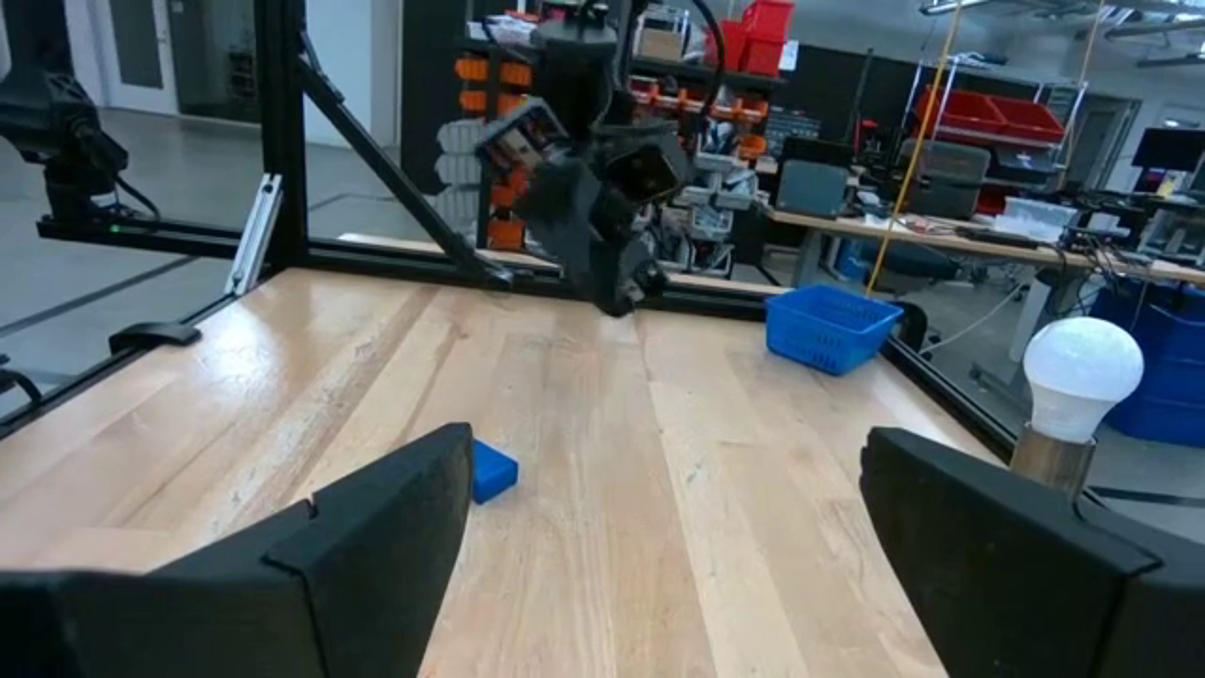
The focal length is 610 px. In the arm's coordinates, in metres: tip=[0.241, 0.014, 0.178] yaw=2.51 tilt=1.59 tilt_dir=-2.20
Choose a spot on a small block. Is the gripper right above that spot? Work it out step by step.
Small block: pixel (496, 469)
Where the gripper would land: below the image
Gap right in the image ≈ -0.061 m
Gap up in the image ≈ 0.238 m
Image right, in the arm's axes = (cos(yaw), sin(yaw)) = (cos(2.51), sin(2.51)) = (-0.807, 0.590)
Image up, in the arm's axes = (-sin(yaw), cos(yaw)) = (-0.590, -0.807)
Move = gap right × image right + gap up × image up = -0.061 × (-0.807, 0.590) + 0.238 × (-0.590, -0.807) = (-0.091, -0.228) m
Target = tip + move = (0.241, 0.014) + (-0.091, -0.228) = (0.150, -0.214) m
Distance to move = √((-0.091)² + (-0.228)²) = 0.245 m
Lined up (within 0.02 m)? 0.245 ≥ 0.02, so no
